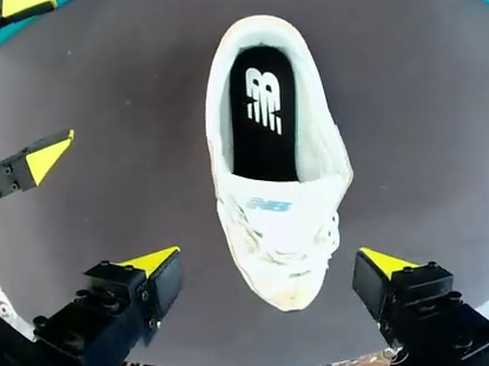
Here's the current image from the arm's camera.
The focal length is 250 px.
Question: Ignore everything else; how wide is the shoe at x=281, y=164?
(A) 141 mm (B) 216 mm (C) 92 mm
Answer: (C) 92 mm

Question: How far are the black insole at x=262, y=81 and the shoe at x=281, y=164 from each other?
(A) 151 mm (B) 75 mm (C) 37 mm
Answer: (B) 75 mm

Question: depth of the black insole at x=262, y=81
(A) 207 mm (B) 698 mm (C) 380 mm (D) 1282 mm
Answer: (A) 207 mm

